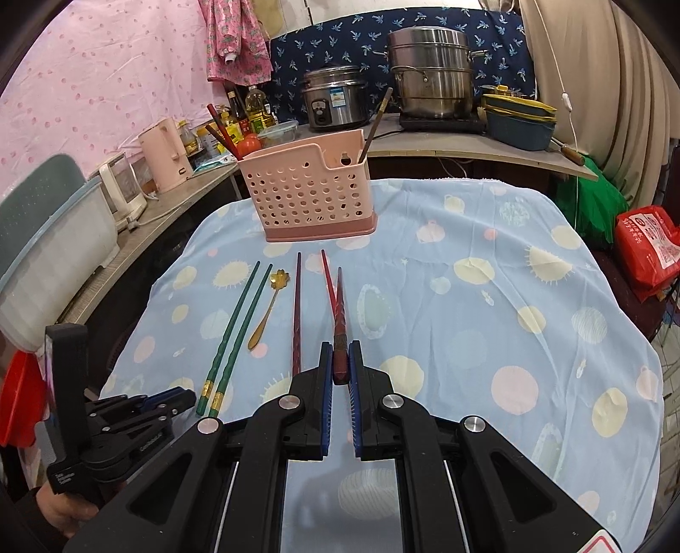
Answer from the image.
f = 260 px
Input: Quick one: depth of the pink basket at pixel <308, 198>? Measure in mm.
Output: 355 millimeters
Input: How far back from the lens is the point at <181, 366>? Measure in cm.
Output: 26.5 centimeters
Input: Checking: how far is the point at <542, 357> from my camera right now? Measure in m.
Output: 0.185 meters
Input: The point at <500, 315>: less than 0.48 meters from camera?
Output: yes
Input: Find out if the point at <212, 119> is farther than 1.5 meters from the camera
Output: no
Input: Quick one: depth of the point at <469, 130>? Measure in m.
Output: 0.649 meters
